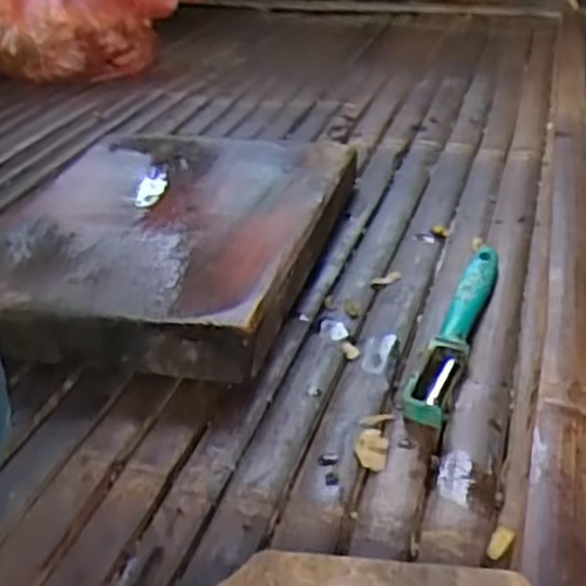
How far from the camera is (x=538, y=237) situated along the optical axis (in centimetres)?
57.5

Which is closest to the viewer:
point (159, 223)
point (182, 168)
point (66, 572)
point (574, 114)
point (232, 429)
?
point (66, 572)

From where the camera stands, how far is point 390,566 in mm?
310

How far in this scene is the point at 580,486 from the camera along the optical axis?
0.355 meters

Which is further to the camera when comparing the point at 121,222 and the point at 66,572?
the point at 121,222

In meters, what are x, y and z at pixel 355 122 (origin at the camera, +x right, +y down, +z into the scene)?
(0.063, -0.170, 0.796)

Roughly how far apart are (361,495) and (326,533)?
0.098 feet

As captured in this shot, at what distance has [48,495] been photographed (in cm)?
38.7

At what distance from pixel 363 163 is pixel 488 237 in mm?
172

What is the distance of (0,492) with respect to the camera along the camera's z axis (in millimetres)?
386

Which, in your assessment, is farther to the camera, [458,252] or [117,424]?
[458,252]

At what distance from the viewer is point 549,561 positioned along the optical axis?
322 mm

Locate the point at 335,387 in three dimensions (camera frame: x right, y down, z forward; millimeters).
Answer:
(24, 52, 444)

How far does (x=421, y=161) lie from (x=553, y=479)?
419mm

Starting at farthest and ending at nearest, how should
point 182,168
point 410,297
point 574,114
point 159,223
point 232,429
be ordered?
point 574,114 > point 182,168 > point 159,223 > point 410,297 > point 232,429

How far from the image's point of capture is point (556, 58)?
949 mm

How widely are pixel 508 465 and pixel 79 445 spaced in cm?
21.4

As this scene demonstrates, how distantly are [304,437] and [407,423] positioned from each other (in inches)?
2.11

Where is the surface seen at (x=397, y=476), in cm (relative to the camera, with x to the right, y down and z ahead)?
(5.0, 8.7, 38.1)

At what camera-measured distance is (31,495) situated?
1.270 feet

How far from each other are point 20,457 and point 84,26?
0.678 meters

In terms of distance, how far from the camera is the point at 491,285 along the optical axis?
0.505 m
